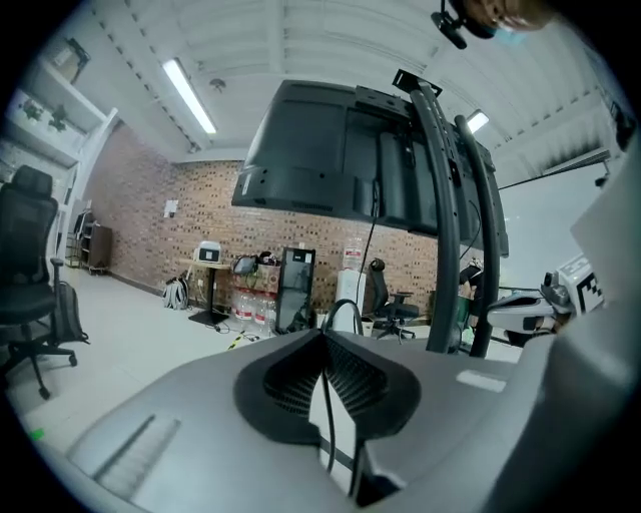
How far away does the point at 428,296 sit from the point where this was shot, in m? 2.329 meters
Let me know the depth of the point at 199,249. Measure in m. 1.498 meters
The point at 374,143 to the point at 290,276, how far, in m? 1.513 meters
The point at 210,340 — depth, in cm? 118.9 centimeters
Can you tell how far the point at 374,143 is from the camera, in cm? 40.9 centimeters
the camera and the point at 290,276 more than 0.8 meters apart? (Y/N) Y
